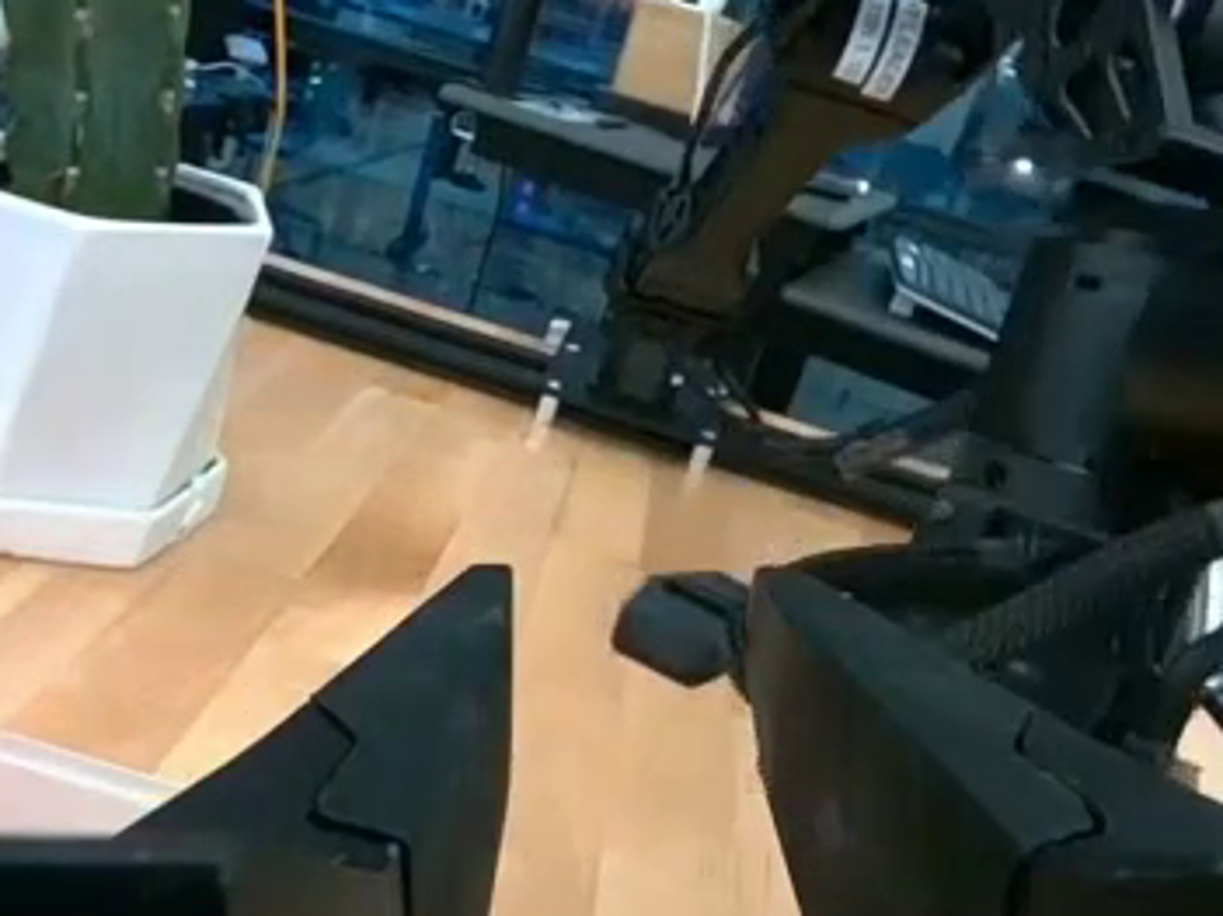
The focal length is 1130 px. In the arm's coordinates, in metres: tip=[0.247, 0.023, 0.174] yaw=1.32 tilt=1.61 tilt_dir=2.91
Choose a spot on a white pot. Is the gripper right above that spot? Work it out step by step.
White pot: at (71, 311)
Spot straight below the gripper: below the image
Gap right in the image ≈ -0.155 m
Gap up in the image ≈ 0.278 m
Image right, in the arm's axes = (cos(yaw), sin(yaw)) = (cos(1.32), sin(1.32)) = (0.248, 0.969)
Image up, in the arm's axes = (-sin(yaw), cos(yaw)) = (-0.969, 0.248)
Move = gap right × image right + gap up × image up = -0.155 × (0.248, 0.969) + 0.278 × (-0.969, 0.248) = (-0.308, -0.081) m
Goal = tip + move = (0.247, 0.023) + (-0.308, -0.081) = (-0.061, -0.058) m
Length of the move = √((-0.308)² + (-0.081)²) = 0.318 m
Lined up (within 0.02 m)? 0.318 ≥ 0.02, so no
